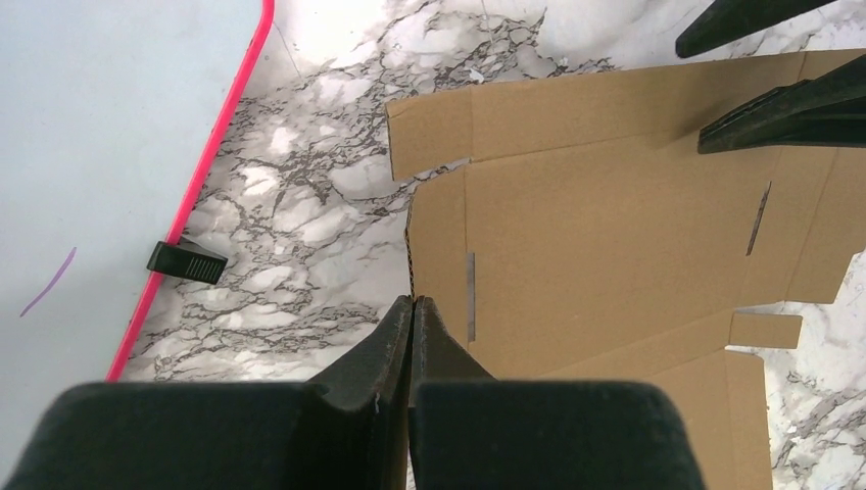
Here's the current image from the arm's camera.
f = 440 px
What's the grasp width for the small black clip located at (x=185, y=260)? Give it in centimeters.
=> 1.7 cm
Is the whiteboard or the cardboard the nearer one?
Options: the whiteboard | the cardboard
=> the whiteboard
